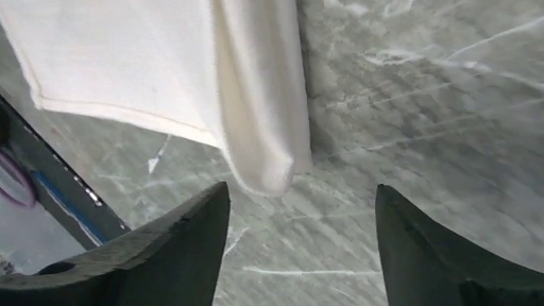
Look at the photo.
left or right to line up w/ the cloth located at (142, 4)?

Should be left.

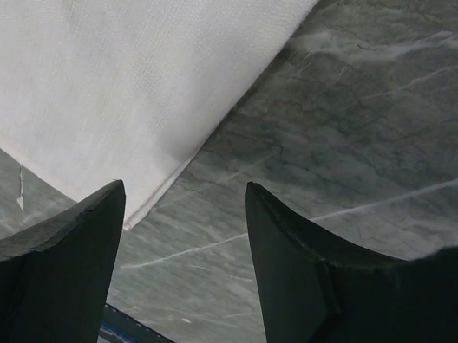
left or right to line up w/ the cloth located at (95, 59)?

Should be left.

